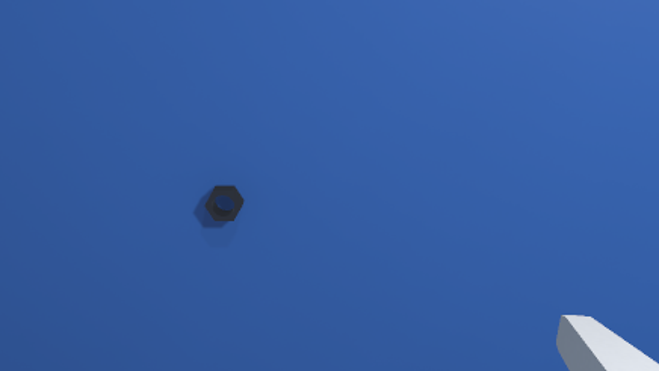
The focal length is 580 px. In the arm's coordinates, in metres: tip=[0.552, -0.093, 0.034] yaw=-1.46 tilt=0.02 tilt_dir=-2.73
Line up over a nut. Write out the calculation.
Nut: at (219, 212)
Where the gripper would land: (296, 170)
Offset right in the picture: about -0.024 m
Offset up in the picture: about -0.012 m
Picture right, in the arm's axes = (cos(yaw), sin(yaw)) = (cos(-1.46), sin(-1.46)) = (0.111, -0.994)
Picture up, in the arm's axes = (-sin(yaw), cos(yaw)) = (0.994, 0.111)
Move = offset right * picture right + offset up * picture up = -0.024 * (0.111, -0.994) + (-0.012) * (0.994, 0.111) = (-0.015, 0.023) m
Goal = tip + move = (0.552, -0.093) + (-0.015, 0.023) = (0.537, -0.070) m
Distance to move = sqrt((-0.015)^2 + 0.023^2) = 0.027 m
Already lined up (within 0.02 m)? 0.027 >= 0.02, so no
